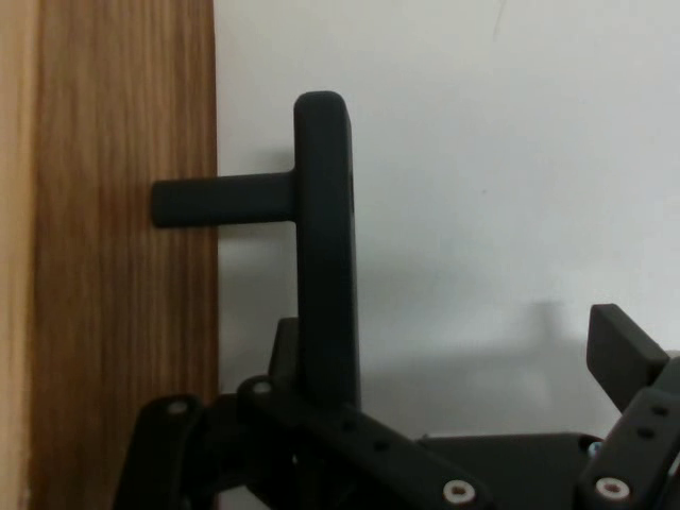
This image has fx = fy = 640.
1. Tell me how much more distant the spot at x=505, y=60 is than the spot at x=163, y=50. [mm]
32mm
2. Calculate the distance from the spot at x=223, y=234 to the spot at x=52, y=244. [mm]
107mm
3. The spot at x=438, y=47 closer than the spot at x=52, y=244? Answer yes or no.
no
